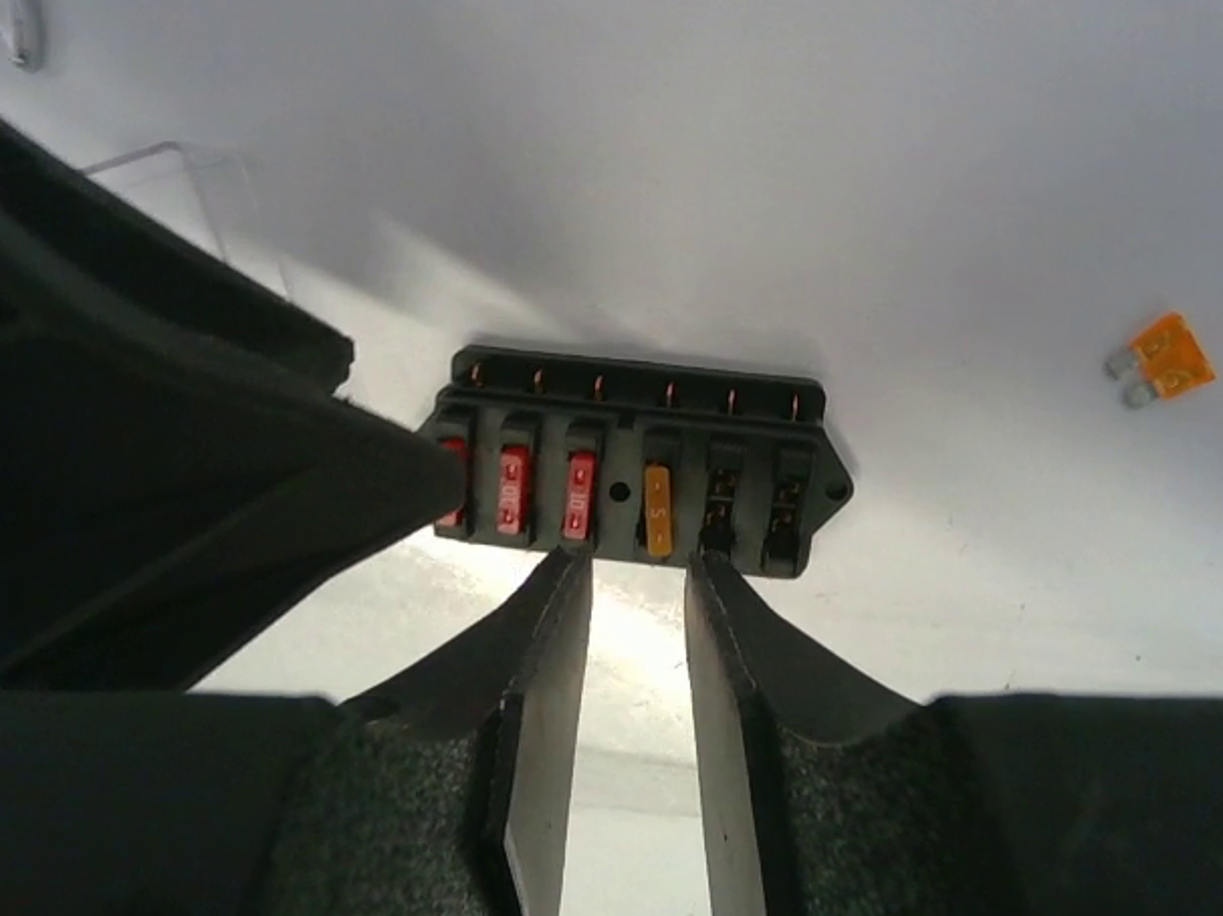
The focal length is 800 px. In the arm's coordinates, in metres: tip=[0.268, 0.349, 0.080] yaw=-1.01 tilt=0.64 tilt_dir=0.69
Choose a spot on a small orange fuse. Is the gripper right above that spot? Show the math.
Small orange fuse: pixel (1173, 364)
Where the gripper would land: (642, 510)
Error right in the picture ≈ 0.129 m
Error up in the picture ≈ 0.031 m
Picture right, in the arm's axes = (cos(yaw), sin(yaw)) = (cos(-1.01), sin(-1.01)) = (0.532, -0.847)
Picture up, in the arm's axes = (-sin(yaw), cos(yaw)) = (0.847, 0.532)
Move = error right × picture right + error up × picture up = 0.129 × (0.532, -0.847) + 0.031 × (0.847, 0.532) = (0.095, -0.093) m
Goal = tip + move = (0.268, 0.349) + (0.095, -0.093) = (0.363, 0.256) m
Distance to move = √(0.095² + (-0.093)²) = 0.133 m
Lined up (within 0.02 m)? 0.133 ≥ 0.02, so no
